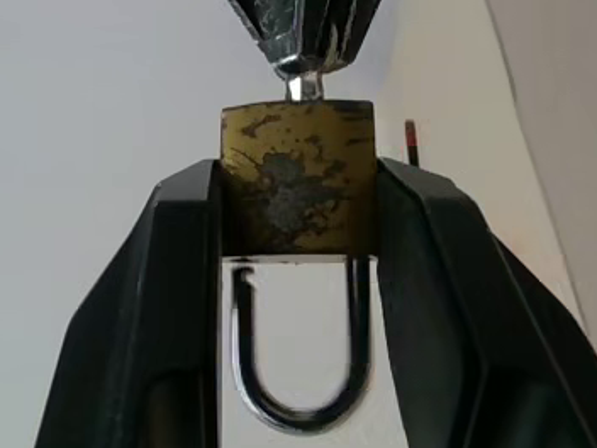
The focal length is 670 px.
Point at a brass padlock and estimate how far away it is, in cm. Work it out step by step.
Position in the image: (295, 177)
Edges: (297, 102), (297, 253)
Size in pixels = 253 - 102 = 151 px
True size: about 2.1 cm
Depth = focal length * true size / size in pixels = 670 * 2.1 / 151 = 9.3 cm
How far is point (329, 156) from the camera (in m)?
0.094
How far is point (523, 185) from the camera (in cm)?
38.8
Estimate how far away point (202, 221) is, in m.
0.078
